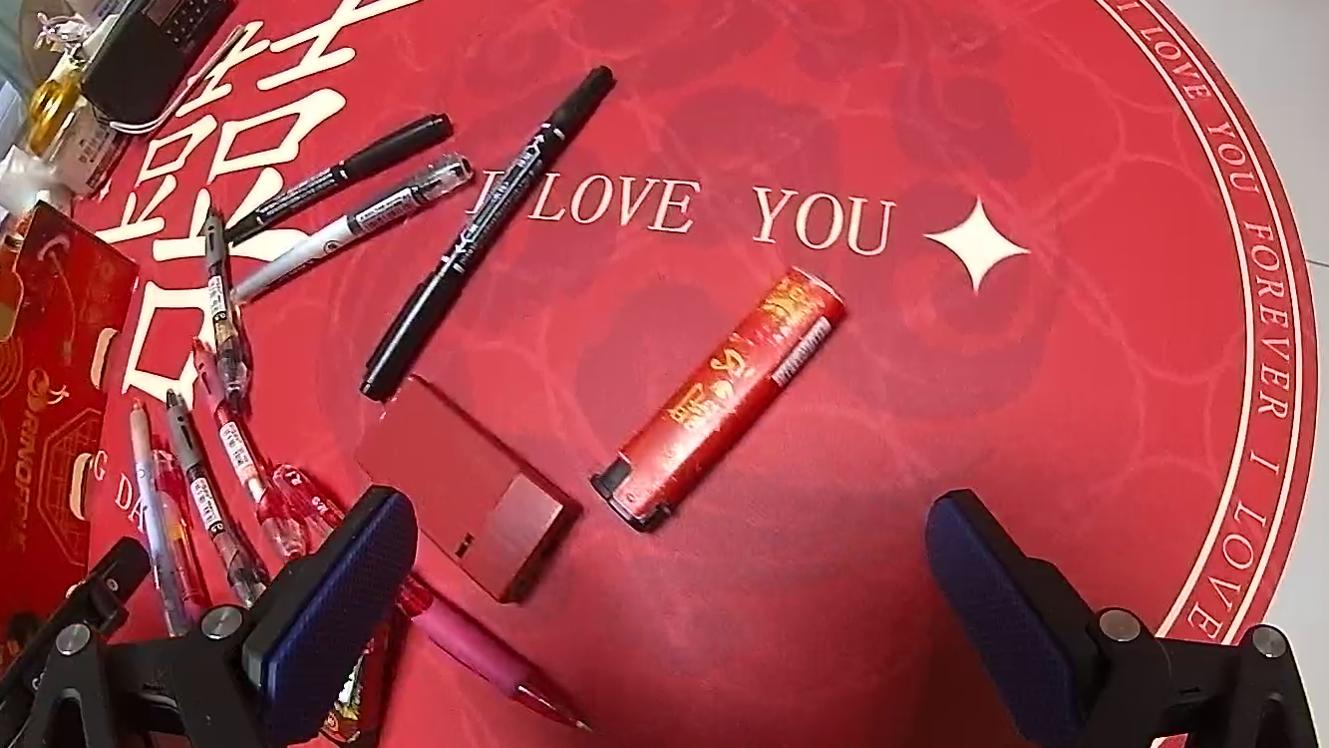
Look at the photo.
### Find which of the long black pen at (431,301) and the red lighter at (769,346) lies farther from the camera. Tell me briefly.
The farther one is the long black pen.

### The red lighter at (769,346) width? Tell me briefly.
Just about 1.9 cm.

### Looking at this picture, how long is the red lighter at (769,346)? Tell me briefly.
Roughly 7.7 cm.

